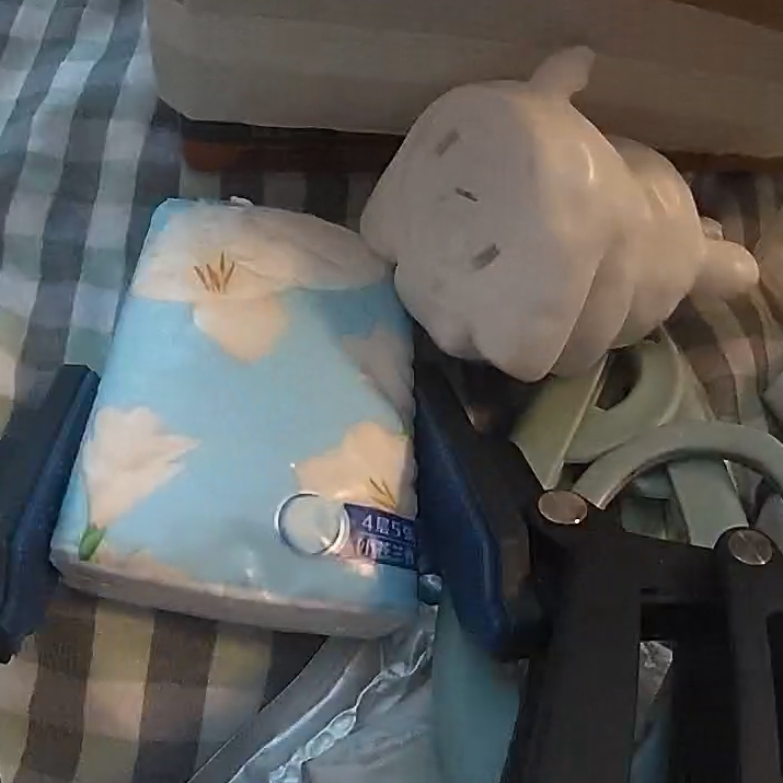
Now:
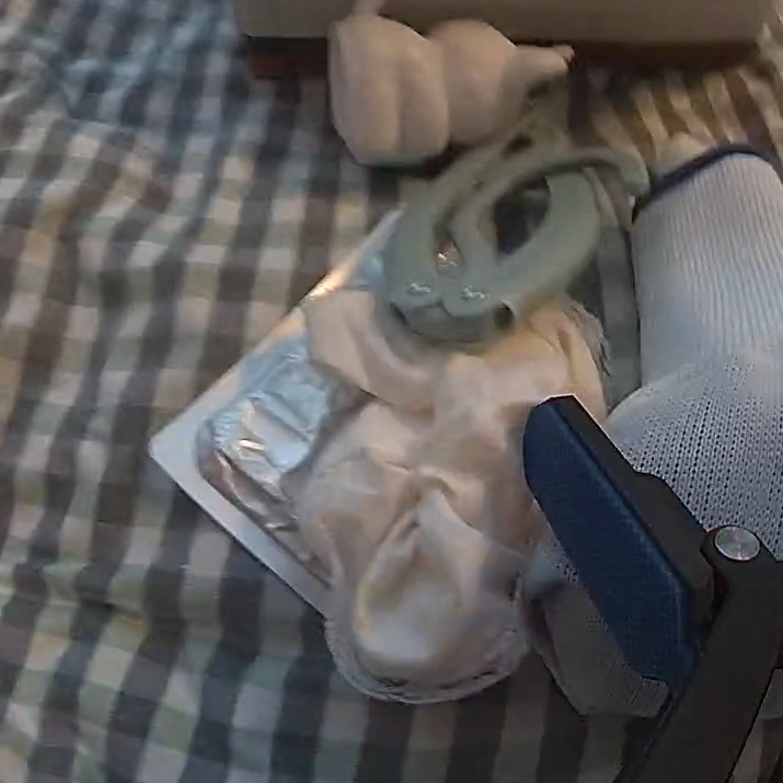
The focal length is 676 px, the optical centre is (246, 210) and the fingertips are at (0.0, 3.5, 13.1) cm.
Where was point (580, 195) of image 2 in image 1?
[725, 509]
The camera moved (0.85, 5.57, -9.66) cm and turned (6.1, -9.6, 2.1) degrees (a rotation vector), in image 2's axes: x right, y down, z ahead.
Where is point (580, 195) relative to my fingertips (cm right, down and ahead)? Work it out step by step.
Match in image 1: (725, 509)
Lens distortion: too large to triangulate
Depth by eye ~ 15.5 cm
Right of the camera ~ 8.4 cm
Down from the camera ~ -0.4 cm
Offset = (right, down, depth) - fingertips = (8.4, -0.4, 15.5) - (0.0, 3.5, 13.1) = (8.4, -3.9, 2.4) cm
Would closing now pinch that exact spot? no
